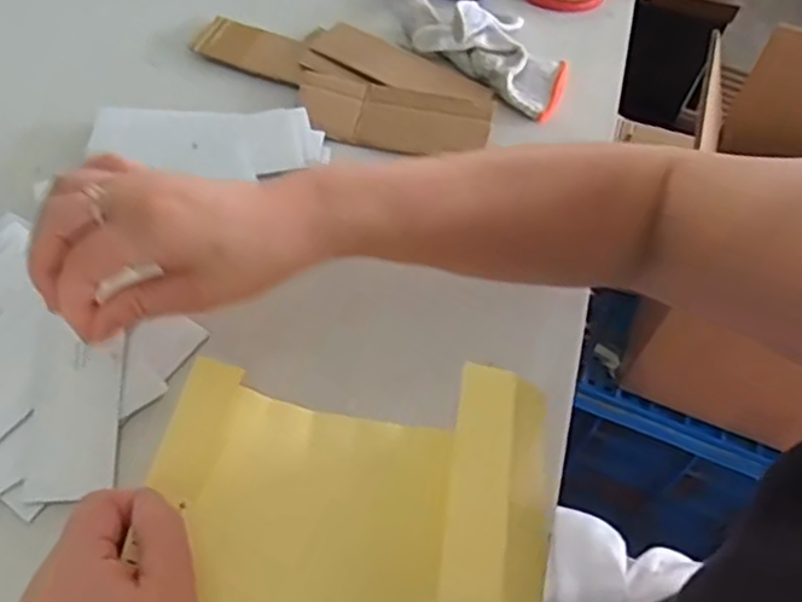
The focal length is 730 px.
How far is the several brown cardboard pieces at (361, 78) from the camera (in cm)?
54.3
